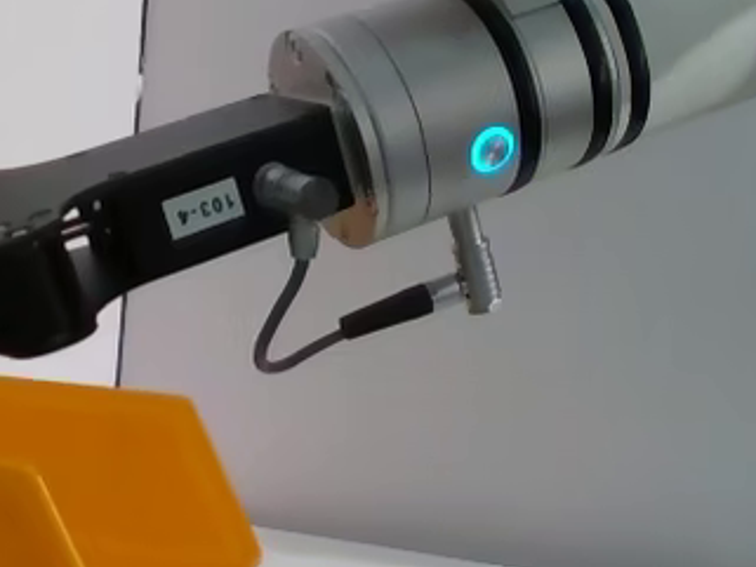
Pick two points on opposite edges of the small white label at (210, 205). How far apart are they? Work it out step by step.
True size ≈ 1.9 cm
Endpoints: (168, 221), (239, 196)
Size in pixels = √((239 - 168)² + (221 - 196)²) = 75 px
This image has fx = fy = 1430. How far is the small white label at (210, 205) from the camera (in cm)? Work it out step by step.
Depth = focal length · true size / size in pixels = 1430 · 1.9 / 75 = 36.2 cm
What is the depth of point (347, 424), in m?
0.867
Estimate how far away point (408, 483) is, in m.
0.864
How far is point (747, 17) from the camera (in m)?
0.435
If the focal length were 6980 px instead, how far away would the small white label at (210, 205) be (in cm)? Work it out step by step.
Depth = focal length · true size / size in pixels = 6980 · 1.9 / 75 = 176.8 cm
